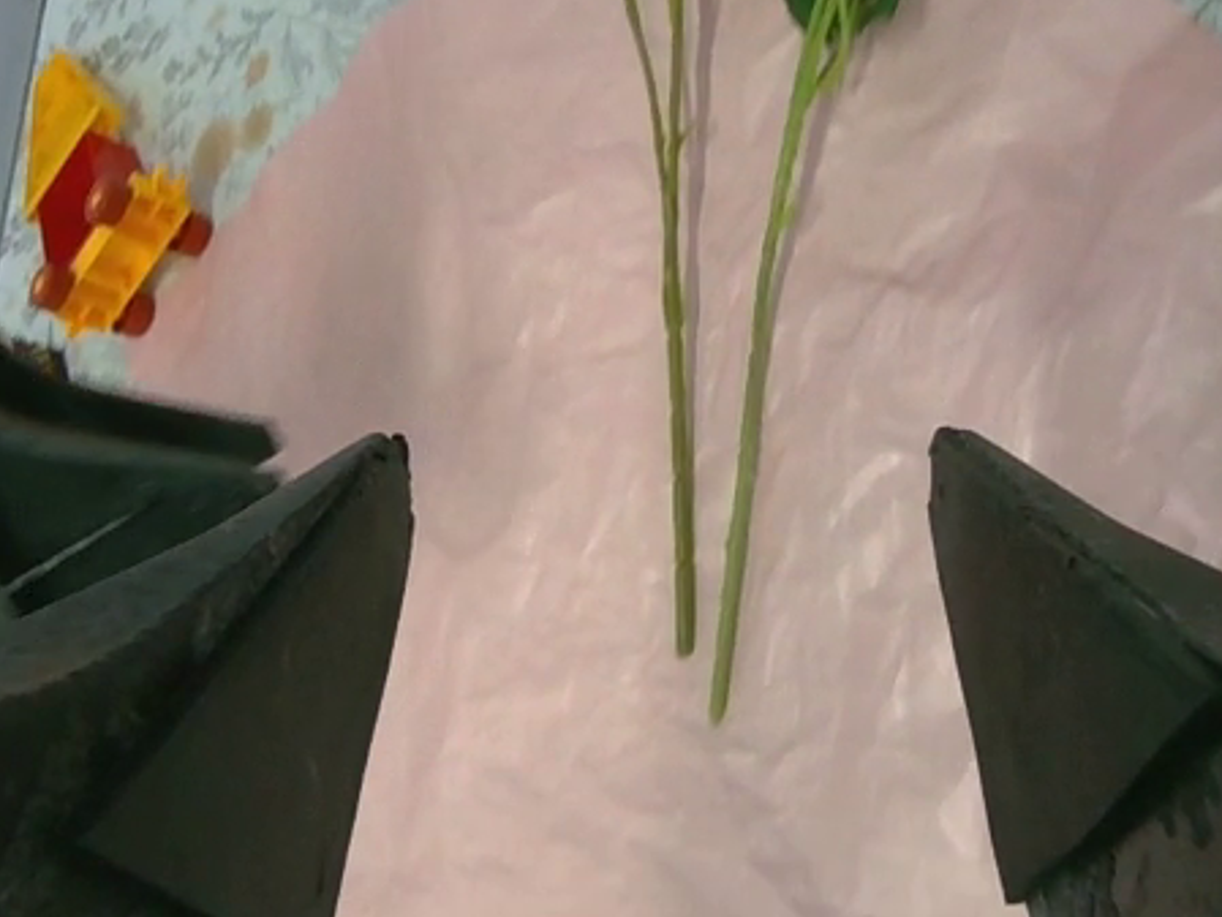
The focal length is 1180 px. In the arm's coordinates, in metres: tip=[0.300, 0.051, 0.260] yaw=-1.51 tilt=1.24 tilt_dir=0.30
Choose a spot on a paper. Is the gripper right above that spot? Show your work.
Paper: pixel (1117, 278)
Spot straight below the gripper: (1160, 569)
Error right in the picture: about 0.000 m
Error up in the picture: about 0.086 m
Picture right, in the arm's axes = (cos(yaw), sin(yaw)) = (cos(-1.51), sin(-1.51)) = (0.061, -0.998)
Picture up, in the arm's axes = (-sin(yaw), cos(yaw)) = (0.998, 0.061)
Move = error right * picture right + error up * picture up = 0.000 * (0.061, -0.998) + 0.086 * (0.998, 0.061) = (0.086, 0.005) m
Goal = tip + move = (0.300, 0.051) + (0.086, 0.005) = (0.386, 0.056) m
Distance to move = sqrt(0.086^2 + 0.005^2) = 0.086 m
Lined up (within 0.02 m)? 0.086 >= 0.02, so no
